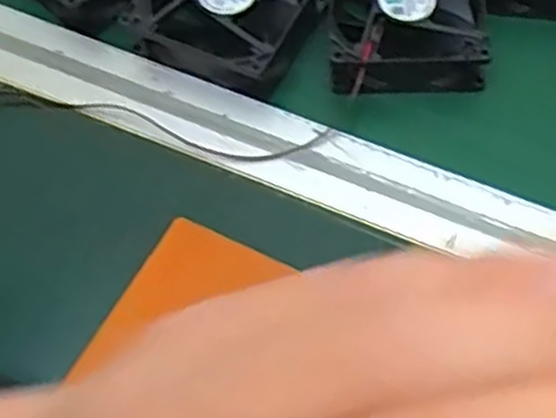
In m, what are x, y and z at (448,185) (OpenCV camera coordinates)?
(0.082, -0.011, 0.372)

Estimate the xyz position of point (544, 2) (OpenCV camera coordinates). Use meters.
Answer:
(0.144, -0.111, 0.417)

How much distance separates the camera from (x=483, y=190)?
37.0cm

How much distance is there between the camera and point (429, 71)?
0.40m

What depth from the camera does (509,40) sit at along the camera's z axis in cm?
41.2

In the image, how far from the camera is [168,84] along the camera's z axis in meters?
0.41

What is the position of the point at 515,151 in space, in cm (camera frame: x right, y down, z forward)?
(12.7, -3.1, 41.1)

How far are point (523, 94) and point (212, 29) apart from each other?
6.46 inches

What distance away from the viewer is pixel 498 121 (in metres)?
0.41

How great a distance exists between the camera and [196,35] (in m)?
0.42

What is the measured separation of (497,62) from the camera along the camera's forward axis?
0.41 m

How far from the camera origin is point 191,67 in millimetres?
407

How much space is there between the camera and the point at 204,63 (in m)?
0.41
